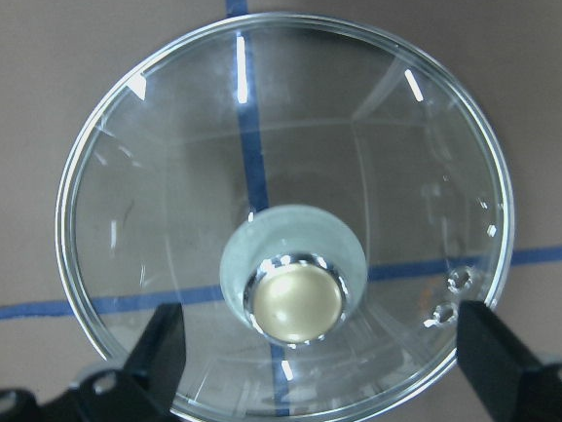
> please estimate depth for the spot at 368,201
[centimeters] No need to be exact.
24
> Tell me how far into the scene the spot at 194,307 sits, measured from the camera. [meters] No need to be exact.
0.26
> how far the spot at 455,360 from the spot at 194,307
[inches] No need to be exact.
6
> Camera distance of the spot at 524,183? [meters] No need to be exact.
0.24
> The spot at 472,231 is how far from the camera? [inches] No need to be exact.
10
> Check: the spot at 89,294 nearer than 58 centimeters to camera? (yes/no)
yes
